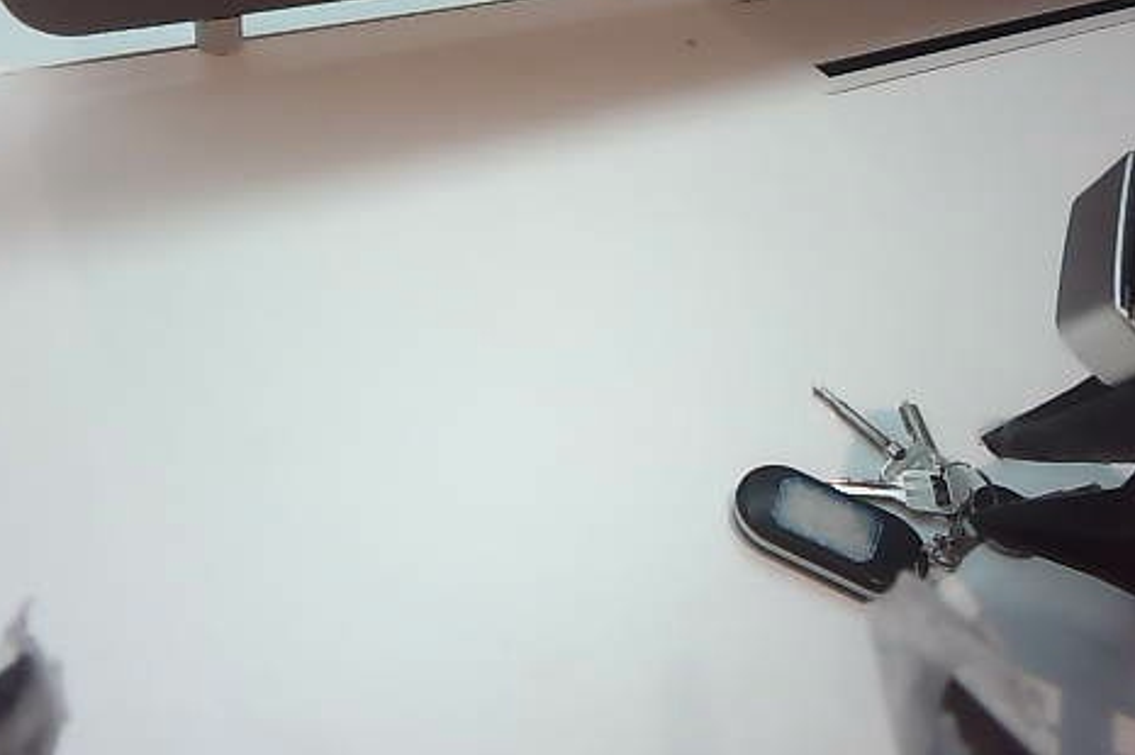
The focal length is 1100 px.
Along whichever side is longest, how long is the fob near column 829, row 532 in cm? I'd say 6 cm.
